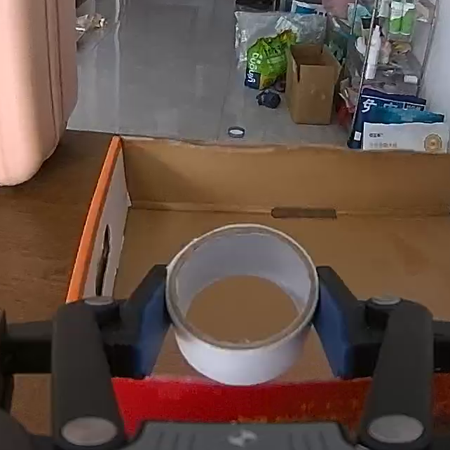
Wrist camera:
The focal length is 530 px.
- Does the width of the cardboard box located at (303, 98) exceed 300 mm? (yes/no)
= no
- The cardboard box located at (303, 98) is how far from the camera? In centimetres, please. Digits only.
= 225.8
